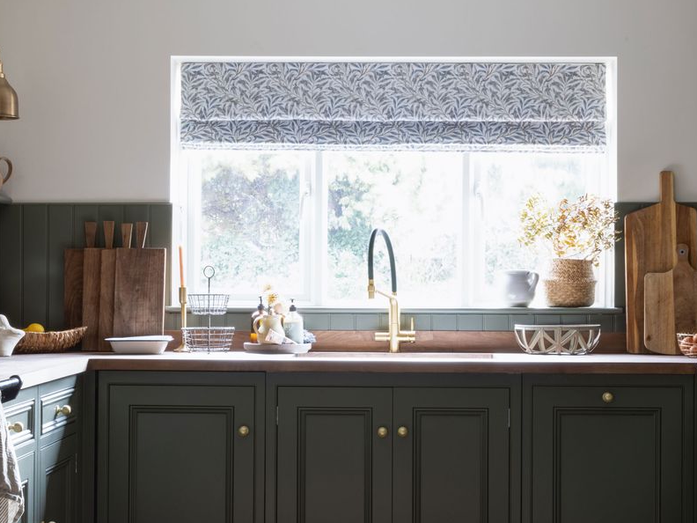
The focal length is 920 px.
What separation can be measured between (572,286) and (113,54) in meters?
2.22

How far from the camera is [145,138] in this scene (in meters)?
4.01

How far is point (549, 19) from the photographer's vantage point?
3988mm

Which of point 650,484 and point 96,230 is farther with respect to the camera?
point 96,230

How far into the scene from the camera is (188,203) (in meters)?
4.14

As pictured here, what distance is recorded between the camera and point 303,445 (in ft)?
11.0

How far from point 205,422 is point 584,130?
202cm

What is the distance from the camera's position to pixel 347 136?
13.2ft

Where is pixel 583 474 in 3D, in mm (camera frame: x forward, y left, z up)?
(3324, -843, -764)

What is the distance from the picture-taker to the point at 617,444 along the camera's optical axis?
131 inches

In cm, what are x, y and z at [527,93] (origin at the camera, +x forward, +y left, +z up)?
(400, -77, 72)

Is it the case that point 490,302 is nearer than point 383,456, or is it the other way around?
point 383,456

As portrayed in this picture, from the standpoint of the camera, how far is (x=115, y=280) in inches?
155

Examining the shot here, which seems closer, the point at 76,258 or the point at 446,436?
the point at 446,436

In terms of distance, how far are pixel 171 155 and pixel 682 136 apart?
2.19 m

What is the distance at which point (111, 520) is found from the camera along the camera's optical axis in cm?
337

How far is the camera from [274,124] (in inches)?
159

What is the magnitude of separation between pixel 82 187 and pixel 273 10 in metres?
1.13

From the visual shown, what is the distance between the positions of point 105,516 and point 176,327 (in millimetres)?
906

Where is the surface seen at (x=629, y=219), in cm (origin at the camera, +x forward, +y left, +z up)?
(391, -119, 18)

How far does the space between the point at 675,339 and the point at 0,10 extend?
10.5 feet
